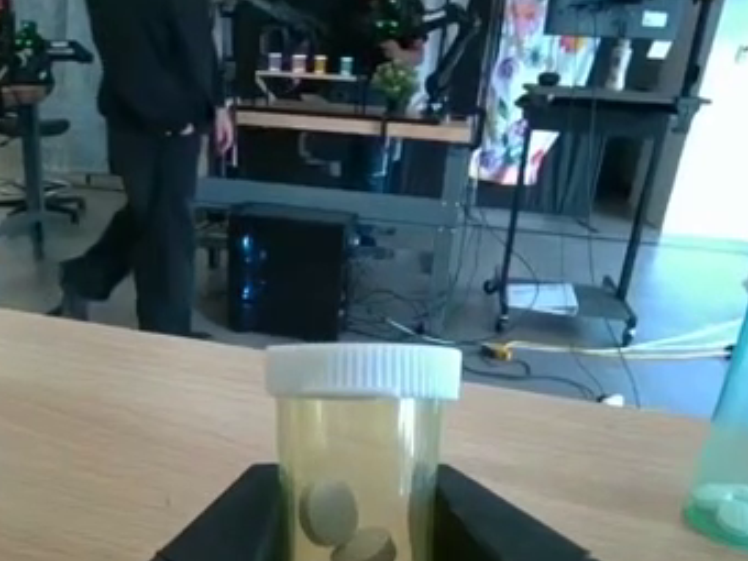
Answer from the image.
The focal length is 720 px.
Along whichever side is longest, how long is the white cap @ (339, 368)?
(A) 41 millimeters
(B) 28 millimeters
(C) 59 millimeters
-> B
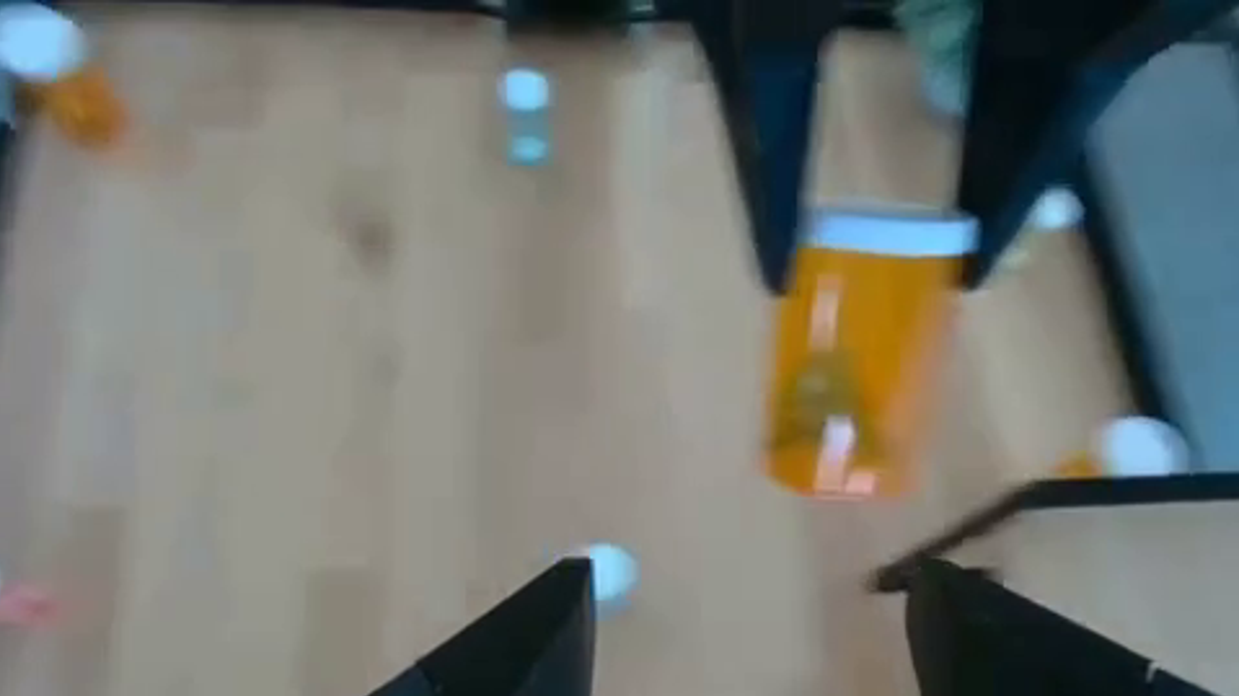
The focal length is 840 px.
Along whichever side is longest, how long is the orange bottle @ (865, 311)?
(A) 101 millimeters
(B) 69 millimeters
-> B
